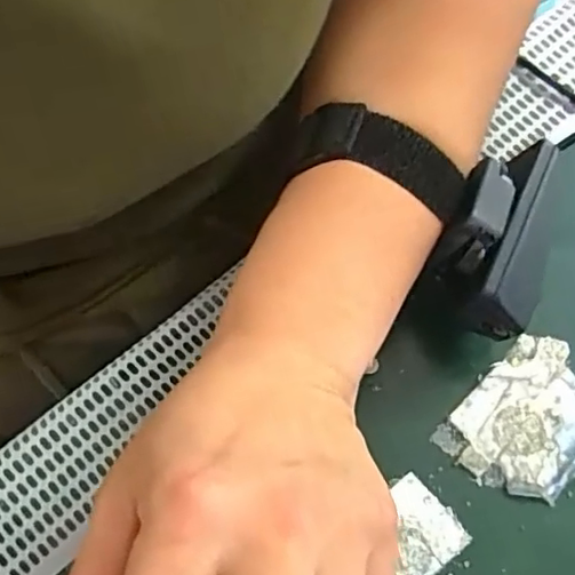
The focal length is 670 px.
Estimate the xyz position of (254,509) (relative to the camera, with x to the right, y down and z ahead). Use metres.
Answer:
(-0.008, 0.054, 0.158)

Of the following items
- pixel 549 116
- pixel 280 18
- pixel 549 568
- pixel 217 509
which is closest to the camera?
pixel 217 509

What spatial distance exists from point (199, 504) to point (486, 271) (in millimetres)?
135

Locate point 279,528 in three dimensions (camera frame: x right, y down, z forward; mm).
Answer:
(-2, 60, 158)

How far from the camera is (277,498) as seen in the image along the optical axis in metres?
0.161

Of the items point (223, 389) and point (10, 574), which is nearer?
point (223, 389)

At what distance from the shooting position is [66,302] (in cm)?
30.7

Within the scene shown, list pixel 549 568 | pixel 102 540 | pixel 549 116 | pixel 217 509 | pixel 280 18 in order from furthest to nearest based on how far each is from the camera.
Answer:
pixel 549 116 → pixel 549 568 → pixel 280 18 → pixel 102 540 → pixel 217 509

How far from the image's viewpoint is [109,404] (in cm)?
27.5

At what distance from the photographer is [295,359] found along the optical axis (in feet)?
0.677

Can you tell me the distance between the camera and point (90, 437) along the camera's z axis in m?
0.270

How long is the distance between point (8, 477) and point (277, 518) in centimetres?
15.0

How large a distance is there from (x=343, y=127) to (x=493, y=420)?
12.6cm

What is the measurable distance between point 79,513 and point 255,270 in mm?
122

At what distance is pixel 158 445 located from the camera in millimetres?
176

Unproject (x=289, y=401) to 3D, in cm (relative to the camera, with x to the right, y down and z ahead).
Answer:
(0.1, 3.5, 19.6)

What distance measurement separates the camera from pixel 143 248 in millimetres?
313

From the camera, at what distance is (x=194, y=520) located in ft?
0.502

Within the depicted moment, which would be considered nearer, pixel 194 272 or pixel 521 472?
pixel 521 472

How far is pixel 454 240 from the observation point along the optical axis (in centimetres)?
24.3

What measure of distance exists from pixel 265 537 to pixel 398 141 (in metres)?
0.146

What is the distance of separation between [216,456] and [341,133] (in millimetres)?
125

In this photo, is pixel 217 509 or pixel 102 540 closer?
pixel 217 509
